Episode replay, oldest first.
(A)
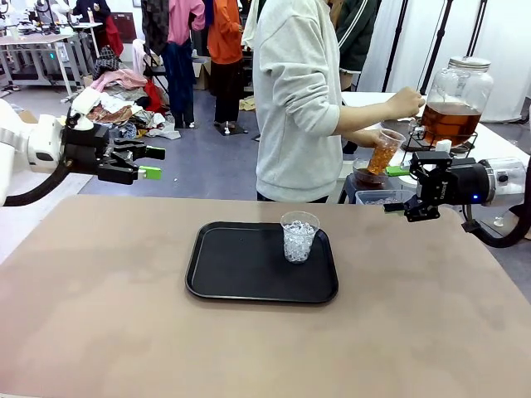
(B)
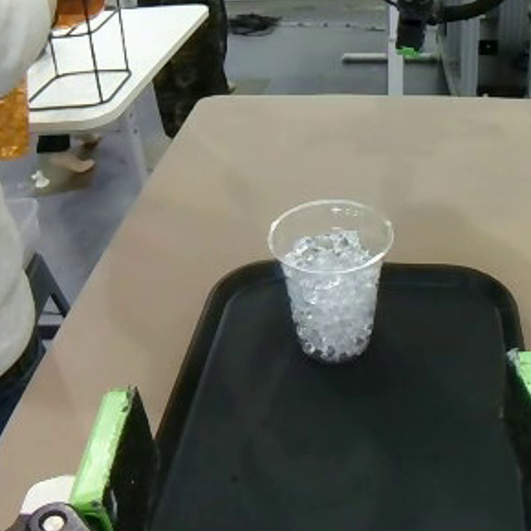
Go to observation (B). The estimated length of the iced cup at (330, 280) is 0.12 metres.
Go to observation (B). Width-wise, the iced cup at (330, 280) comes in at 0.07 metres.
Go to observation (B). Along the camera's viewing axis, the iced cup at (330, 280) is 0.46 metres out.
